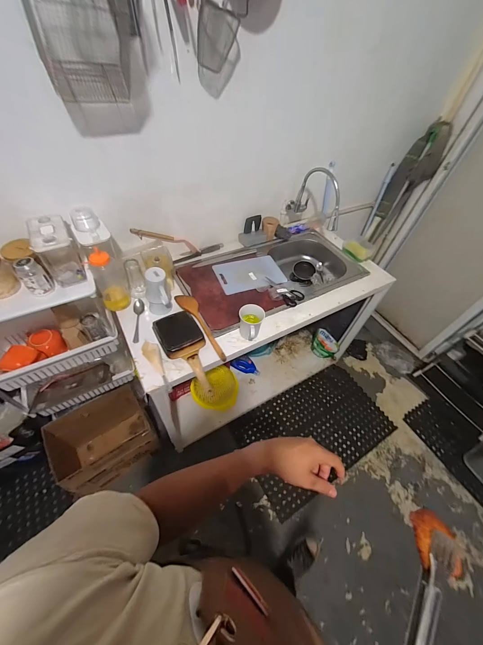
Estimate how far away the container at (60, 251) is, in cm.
84.4
